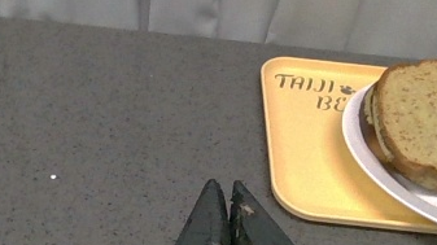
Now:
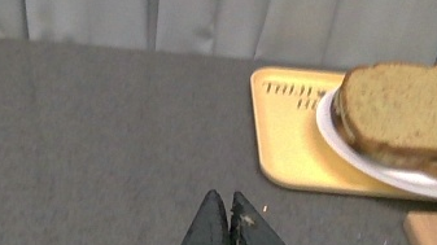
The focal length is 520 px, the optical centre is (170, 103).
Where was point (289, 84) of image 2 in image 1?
[307, 77]
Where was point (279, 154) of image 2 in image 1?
[295, 173]
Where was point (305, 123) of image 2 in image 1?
[326, 130]
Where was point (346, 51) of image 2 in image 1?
[375, 36]
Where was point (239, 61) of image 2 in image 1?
[247, 45]
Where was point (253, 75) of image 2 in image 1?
[264, 65]
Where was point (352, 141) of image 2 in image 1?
[387, 160]
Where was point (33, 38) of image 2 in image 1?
[3, 14]
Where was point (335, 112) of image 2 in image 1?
[366, 120]
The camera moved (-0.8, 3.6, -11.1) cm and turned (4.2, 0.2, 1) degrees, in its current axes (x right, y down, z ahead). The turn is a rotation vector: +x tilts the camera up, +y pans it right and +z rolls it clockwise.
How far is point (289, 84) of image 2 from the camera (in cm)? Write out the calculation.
Match in image 1: (307, 77)
Lens distortion: small
With the camera's turn undone = (307, 77) rotated by (-4.2, -0.2, -1) degrees = (305, 113)
Disparity in y = 113 - 84 = 29 px
Pixels from centre = 113 - 103 = 10 px
Depth = (focal length · move down - pixels from centre · move ahead) / disparity = (520 · 3.6 - 10 · (-11.1)) / 29 = (1872 - (-111)) / 29 = 1983 / 29 = 68.4 cm
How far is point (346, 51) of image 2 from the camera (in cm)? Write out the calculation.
Match in image 1: (375, 36)
Lens distortion: small
With the camera's turn undone = (375, 36) rotated by (-4.2, -0.2, -1) degrees = (371, 71)
Disparity in x = 371 - 346 = 25 px
Pixels from centre = 371 - 170 = 201 px
Depth = (focal length · move right - pixels from centre · move ahead) / disparity = (520 · (-0.8) - 201 · (-11.1)) / 25 = (-416 - (-2231.1)) / 25 = 1815.1 / 25 = 72.6 cm
